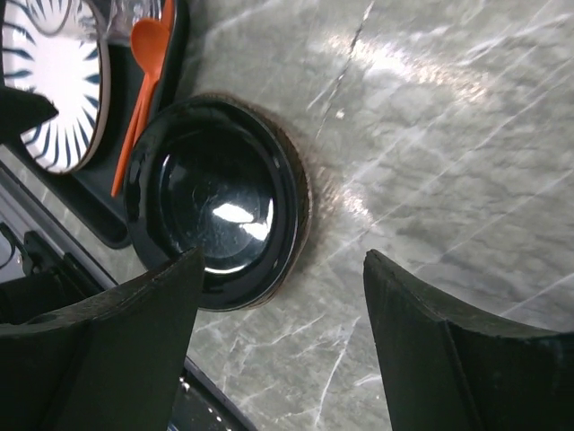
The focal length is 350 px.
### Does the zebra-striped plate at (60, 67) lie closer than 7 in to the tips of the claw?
nope

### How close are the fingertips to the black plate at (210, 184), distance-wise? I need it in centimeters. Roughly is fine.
Approximately 12 cm.

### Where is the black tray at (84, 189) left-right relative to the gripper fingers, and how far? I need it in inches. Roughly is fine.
About 9 in to the left.

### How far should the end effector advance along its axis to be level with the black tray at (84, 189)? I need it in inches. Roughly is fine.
Approx. 7 in.

